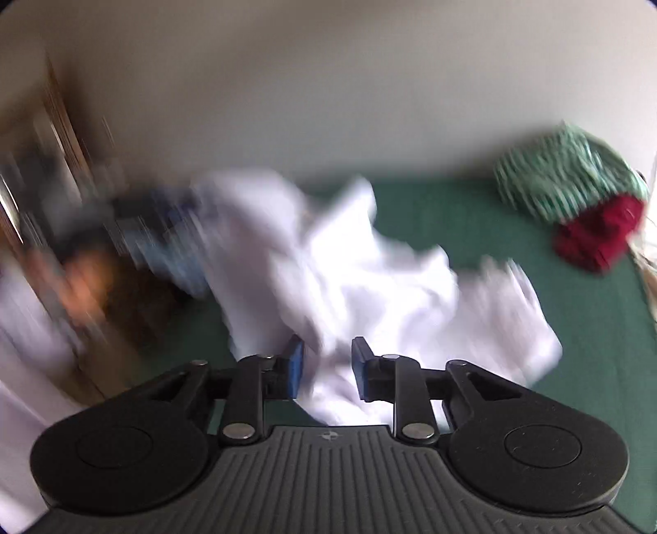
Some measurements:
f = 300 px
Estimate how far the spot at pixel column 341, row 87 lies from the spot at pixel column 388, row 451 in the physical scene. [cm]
Around 79.1 cm.
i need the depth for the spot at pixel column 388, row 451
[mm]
The depth is 51 mm.
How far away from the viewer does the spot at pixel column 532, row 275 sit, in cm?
It's 37.2 cm away.
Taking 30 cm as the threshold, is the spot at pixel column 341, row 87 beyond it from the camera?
yes
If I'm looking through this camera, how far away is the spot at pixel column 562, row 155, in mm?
Roughly 453 mm from the viewpoint.
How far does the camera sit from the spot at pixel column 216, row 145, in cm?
I'd estimate 89.4 cm.
